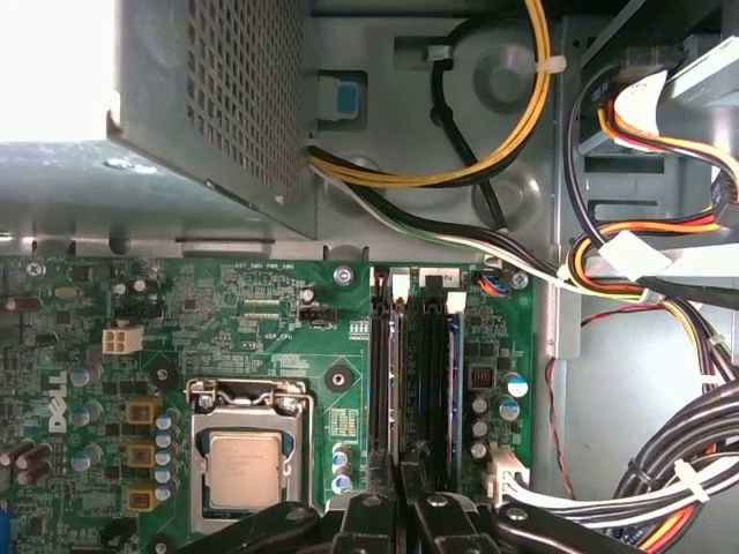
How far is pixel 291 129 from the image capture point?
0.147m

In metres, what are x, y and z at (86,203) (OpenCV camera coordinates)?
(-0.064, -0.018, 0.103)

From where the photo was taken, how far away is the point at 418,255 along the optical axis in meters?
0.196

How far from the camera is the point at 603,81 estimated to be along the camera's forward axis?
0.460ft

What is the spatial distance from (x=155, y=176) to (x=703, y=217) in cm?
13.7

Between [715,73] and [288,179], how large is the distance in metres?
0.117

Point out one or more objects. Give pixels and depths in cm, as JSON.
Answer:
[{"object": "processor", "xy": [245, 473], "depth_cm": 18.7}, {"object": "bluish stick", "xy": [454, 380], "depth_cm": 17.1}]

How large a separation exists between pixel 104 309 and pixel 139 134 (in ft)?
0.544

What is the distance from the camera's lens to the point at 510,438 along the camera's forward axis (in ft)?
0.600

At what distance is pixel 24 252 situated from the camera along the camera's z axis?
0.200 m

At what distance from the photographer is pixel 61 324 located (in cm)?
19.5

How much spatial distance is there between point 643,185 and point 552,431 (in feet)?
0.364

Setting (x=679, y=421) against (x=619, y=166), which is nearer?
(x=679, y=421)

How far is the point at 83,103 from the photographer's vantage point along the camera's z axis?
49mm

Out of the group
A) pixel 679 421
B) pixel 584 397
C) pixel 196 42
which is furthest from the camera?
pixel 584 397

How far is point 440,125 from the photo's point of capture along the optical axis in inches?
7.84

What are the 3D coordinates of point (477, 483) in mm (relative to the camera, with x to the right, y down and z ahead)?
(43, 79, 180)

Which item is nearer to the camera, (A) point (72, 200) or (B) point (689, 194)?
(A) point (72, 200)
